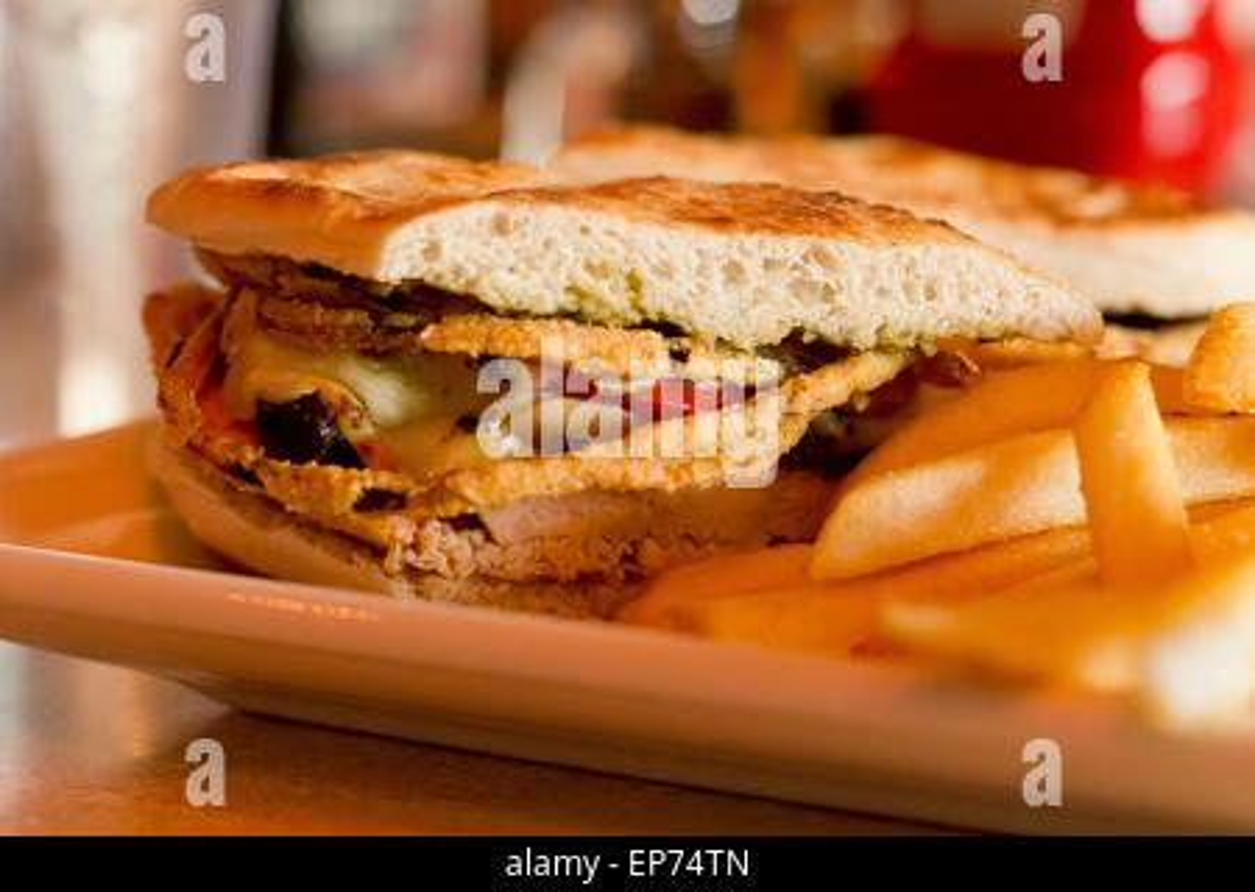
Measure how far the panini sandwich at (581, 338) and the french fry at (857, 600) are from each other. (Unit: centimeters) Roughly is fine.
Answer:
Approx. 5 cm.
